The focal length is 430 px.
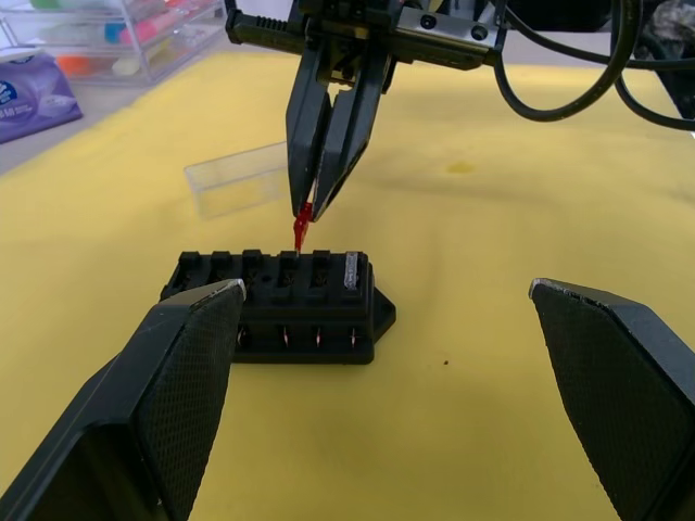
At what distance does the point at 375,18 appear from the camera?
0.532 ft

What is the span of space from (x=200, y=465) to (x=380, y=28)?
16.2 cm

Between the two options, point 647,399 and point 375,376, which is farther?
point 375,376

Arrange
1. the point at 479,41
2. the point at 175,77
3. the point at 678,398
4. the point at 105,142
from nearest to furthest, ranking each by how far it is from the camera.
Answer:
the point at 678,398, the point at 479,41, the point at 105,142, the point at 175,77

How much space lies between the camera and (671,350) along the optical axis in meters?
0.065

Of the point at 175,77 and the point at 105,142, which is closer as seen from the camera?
the point at 105,142

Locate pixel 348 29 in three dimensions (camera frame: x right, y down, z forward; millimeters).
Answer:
(2, -93, 172)

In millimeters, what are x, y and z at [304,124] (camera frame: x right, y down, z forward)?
(-15, -54, 173)

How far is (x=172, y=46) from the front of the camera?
56.3 centimetres

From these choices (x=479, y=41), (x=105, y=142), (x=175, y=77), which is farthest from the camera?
(x=175, y=77)

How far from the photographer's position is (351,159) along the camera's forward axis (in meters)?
0.170

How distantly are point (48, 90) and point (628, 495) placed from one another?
535 millimetres

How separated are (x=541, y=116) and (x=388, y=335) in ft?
0.444

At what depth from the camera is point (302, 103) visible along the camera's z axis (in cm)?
17.5

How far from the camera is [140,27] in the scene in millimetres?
497

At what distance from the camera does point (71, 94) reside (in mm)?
440

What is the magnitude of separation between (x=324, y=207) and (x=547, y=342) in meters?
0.107

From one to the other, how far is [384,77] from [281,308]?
0.107m

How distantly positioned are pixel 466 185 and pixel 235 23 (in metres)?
0.170

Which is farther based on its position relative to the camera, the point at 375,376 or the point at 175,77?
the point at 175,77

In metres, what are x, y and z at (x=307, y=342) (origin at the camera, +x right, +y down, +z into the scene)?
(-0.014, 0.035, 0.178)

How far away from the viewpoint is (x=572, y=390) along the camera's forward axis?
8.5cm

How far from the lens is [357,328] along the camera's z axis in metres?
0.172
